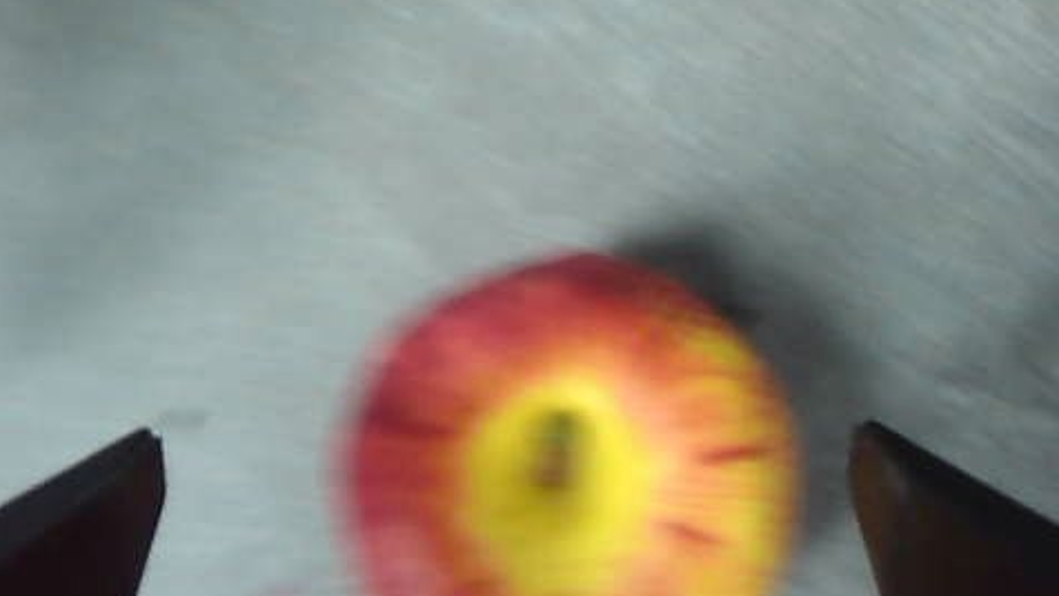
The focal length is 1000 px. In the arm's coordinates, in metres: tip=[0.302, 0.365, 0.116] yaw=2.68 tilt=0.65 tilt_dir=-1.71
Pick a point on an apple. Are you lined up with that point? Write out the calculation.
Apple: pixel (566, 477)
Spot straight below the gripper: (547, 459)
Gap right in the image ≈ 0.002 m
Gap up in the image ≈ -0.002 m
Image right, in the arm's axes = (cos(yaw), sin(yaw)) = (cos(2.68), sin(2.68)) = (-0.895, 0.445)
Image up, in the arm's axes = (-sin(yaw), cos(yaw)) = (-0.445, -0.895)
Move = gap right * image right + gap up * image up = 0.002 * (-0.895, 0.445) + (-0.002) * (-0.445, -0.895) = (-0.001, 0.003) m
Goal = tip + move = (0.302, 0.365) + (-0.001, 0.003) = (0.301, 0.368) m
Length of the move = sqrt((-0.001)^2 + 0.003^2) = 0.003 m
Lined up (within 0.02 m)? 0.003 < 0.02, so yes
